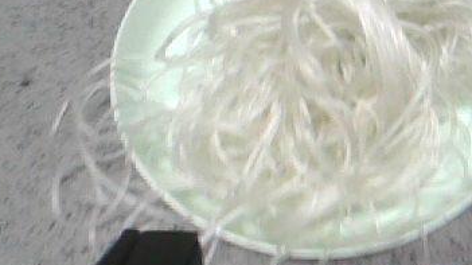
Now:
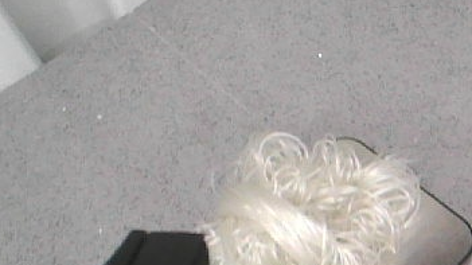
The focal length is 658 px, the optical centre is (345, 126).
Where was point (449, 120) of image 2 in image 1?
out of view
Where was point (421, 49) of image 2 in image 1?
out of view
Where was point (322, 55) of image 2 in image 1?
out of view
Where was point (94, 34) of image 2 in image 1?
out of view
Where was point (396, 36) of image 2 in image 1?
out of view
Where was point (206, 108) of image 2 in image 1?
out of view
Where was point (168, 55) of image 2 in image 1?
out of view
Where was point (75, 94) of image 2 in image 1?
out of view
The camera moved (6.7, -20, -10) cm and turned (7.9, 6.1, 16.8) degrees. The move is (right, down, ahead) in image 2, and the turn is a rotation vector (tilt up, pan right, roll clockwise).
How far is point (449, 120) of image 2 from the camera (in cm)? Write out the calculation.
In image 1: out of view, so can't triangulate
Estimated depth ≈ 56.8 cm
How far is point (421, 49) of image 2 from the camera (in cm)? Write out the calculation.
In image 1: out of view, so can't triangulate
Estimated depth ≈ 62.1 cm
